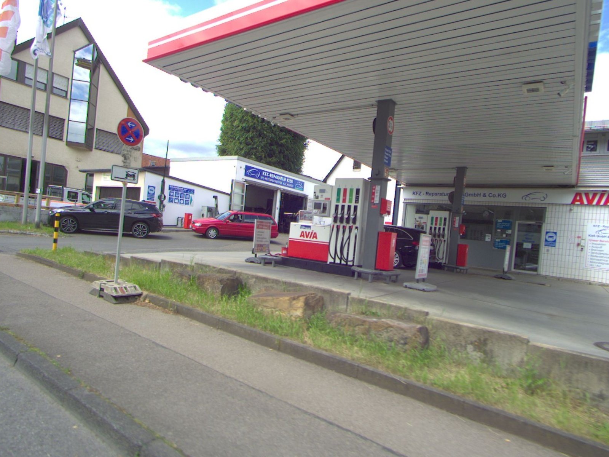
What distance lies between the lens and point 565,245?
608 inches

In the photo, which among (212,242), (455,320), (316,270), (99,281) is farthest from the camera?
(212,242)

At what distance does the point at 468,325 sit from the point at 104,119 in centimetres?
3050

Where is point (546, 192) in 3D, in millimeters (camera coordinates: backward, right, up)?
(-15863, 10266, 1472)

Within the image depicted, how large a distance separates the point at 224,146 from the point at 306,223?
32.6m

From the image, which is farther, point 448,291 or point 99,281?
point 448,291

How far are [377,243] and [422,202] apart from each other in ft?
38.3

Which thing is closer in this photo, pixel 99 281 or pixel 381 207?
pixel 99 281

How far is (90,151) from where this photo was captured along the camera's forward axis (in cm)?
2784

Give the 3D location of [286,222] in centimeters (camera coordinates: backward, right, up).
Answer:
(-3696, -172, 51)

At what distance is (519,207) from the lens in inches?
650

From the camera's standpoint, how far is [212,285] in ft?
18.2

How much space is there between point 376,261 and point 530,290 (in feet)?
16.4

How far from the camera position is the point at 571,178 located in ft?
46.7

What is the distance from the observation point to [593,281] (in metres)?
14.7

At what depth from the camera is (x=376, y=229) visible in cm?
838

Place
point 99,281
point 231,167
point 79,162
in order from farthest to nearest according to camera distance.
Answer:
1. point 79,162
2. point 231,167
3. point 99,281

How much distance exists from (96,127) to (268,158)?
594 inches

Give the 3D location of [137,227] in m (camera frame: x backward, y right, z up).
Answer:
(-15.87, -7.01, 0.03)

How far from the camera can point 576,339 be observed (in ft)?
16.2

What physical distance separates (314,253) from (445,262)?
24.5ft

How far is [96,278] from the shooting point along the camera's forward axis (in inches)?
263

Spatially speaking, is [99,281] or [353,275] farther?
[353,275]
